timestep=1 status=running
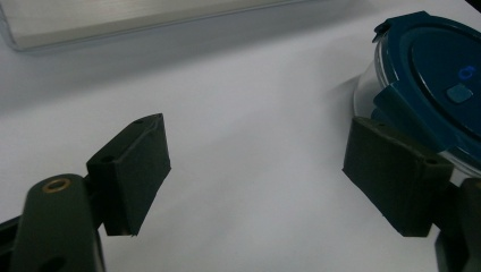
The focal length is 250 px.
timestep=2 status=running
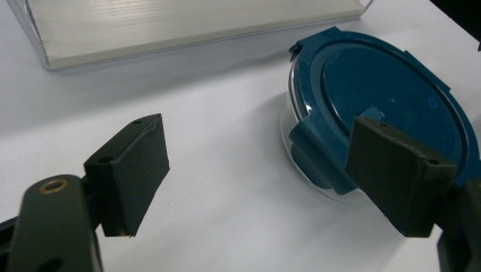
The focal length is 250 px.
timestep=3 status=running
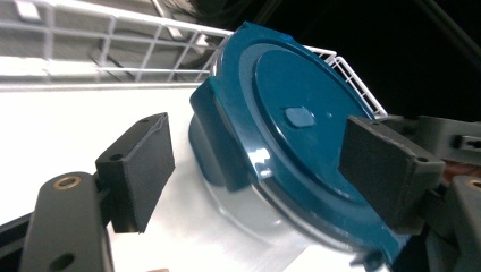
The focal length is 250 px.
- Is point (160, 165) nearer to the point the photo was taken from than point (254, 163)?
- yes
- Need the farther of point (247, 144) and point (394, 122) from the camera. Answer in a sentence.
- Point (394, 122) is deeper.
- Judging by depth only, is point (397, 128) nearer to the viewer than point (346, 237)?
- no
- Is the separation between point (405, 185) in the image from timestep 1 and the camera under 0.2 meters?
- yes
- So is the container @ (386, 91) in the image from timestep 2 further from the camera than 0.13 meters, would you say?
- yes
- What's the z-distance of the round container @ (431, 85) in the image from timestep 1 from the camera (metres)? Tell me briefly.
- Estimated at 0.162 meters.
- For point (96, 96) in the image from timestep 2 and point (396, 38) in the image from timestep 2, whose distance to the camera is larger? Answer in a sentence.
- Point (396, 38) in the image from timestep 2 is more distant.
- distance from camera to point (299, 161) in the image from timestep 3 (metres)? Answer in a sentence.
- I'd say 0.160 meters.
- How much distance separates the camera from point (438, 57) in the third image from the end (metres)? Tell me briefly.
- Somewhere near 0.179 meters.
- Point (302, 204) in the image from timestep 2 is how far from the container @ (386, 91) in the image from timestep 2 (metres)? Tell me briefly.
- Close to 0.106 meters.
